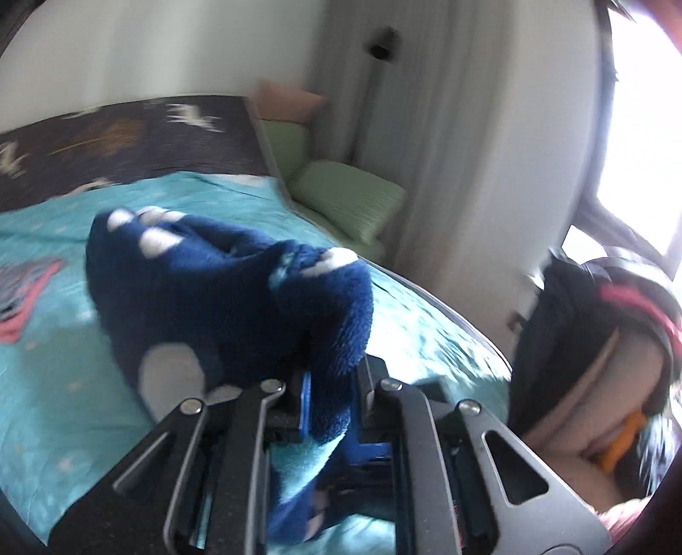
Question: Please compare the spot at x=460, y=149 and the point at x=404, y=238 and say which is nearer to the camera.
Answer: the spot at x=460, y=149

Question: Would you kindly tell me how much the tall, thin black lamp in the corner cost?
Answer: I'm afraid I can't tell its price from the photo.

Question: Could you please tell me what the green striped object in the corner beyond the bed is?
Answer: A cushion

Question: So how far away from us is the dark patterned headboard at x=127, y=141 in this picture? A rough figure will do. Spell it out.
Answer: six hundred ninety-nine millimetres

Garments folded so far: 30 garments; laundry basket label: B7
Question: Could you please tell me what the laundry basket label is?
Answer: The laundry basket label is B7.

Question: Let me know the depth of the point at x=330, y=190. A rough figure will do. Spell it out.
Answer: one thousand one hundred sixty-three millimetres

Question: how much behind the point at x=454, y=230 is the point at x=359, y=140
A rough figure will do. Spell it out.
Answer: one hundred seventy-five millimetres

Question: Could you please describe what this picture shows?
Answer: A black gripper holds a dark blue, fuzzy cloth with white spots over a bed with turquoise bedding, with green cushions in the corner and a bright window to the right.

